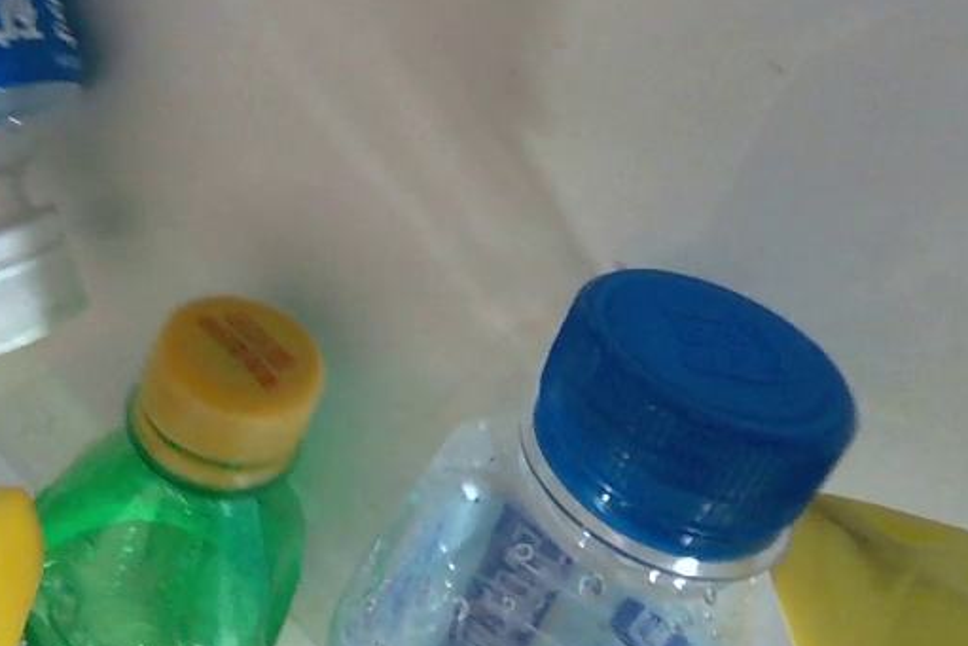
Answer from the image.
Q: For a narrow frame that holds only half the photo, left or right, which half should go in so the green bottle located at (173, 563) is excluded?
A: right
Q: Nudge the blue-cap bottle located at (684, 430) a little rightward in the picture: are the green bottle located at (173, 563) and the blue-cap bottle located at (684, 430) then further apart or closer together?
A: further apart
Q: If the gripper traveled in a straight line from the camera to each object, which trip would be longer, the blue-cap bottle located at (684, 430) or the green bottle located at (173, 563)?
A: the green bottle
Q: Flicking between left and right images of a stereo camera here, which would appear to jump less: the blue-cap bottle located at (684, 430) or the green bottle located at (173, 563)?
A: the green bottle
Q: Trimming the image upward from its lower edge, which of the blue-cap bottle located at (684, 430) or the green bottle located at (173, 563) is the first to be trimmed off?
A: the green bottle
